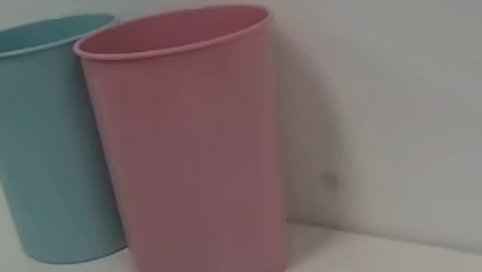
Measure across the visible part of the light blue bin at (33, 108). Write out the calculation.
Physical size ≈ 26.3 cm
Edges: (35, 23), (46, 261)
Size in the image = sqrt((46 - 35)^2 + (261 - 23)^2) = 238 px
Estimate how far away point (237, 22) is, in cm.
55.9
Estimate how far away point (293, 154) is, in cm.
60.4
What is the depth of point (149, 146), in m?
0.482
